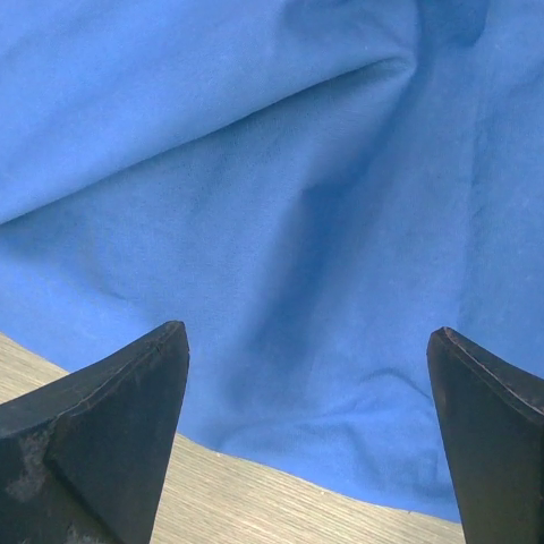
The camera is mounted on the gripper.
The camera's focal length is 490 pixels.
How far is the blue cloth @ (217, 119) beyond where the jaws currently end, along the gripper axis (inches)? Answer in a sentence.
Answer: The fingertips would draw even with the blue cloth @ (217, 119) after a forward move of 4.3 in.
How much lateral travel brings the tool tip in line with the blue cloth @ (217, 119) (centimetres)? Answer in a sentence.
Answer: The left/right gap between the gripper fingers and the blue cloth @ (217, 119) measures 4.0 cm to the left.
